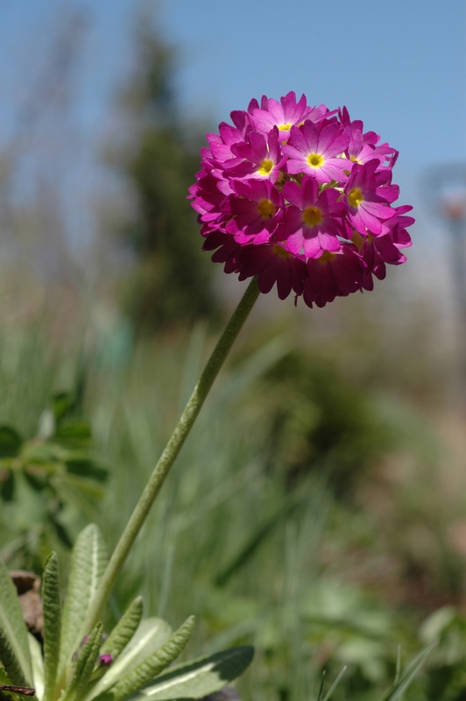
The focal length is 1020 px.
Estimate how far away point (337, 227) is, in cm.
26.0
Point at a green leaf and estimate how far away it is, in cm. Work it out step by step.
Location: (81, 588)
Opposite edges: (59, 676), (95, 527)
Apparent span = sqrt((95 - 59)^2 + (676 - 527)^2) = 153 px
Actual span ≈ 4.5 cm
Depth = focal length * actual span / apparent span = 1020 * 4.5 / 153 = 30.0 cm
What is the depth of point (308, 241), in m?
0.257
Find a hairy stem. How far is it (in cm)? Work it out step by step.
Location: (170, 456)
Opposite edges: (78, 640), (254, 278)
Apparent span = sqrt((254 - 78)^2 + (640 - 278)^2) = 403 px
Actual span ≈ 10.5 cm
Depth = focal length * actual span / apparent span = 1020 * 10.5 / 403 = 26.6 cm
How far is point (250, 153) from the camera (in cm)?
26.7
